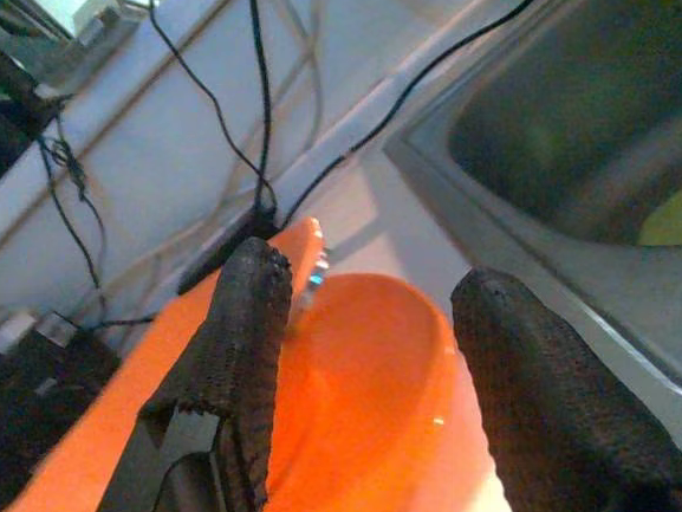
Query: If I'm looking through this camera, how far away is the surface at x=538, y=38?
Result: In camera coordinates, the surface at x=538, y=38 has a depth of 41.5cm.
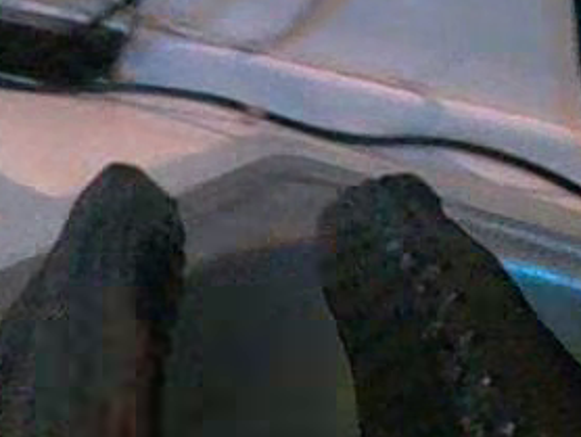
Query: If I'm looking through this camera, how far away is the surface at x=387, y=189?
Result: In camera coordinates, the surface at x=387, y=189 has a depth of 10.1cm.
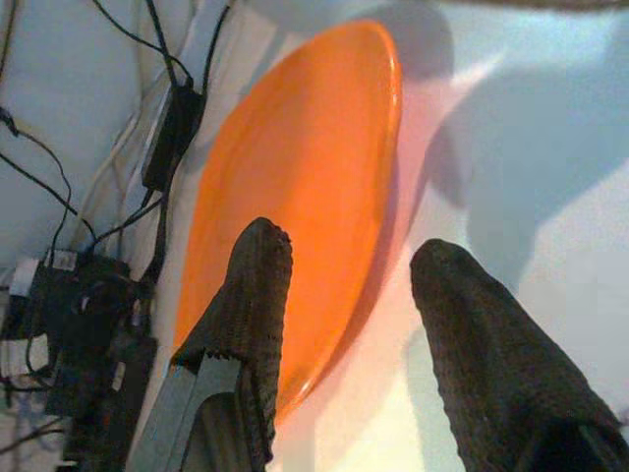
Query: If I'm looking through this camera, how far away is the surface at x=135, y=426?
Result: In camera coordinates, the surface at x=135, y=426 has a depth of 36.1cm.
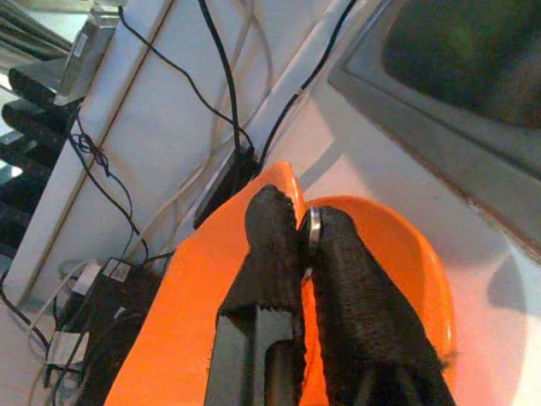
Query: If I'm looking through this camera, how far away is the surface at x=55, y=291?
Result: In camera coordinates, the surface at x=55, y=291 has a depth of 55.8cm.
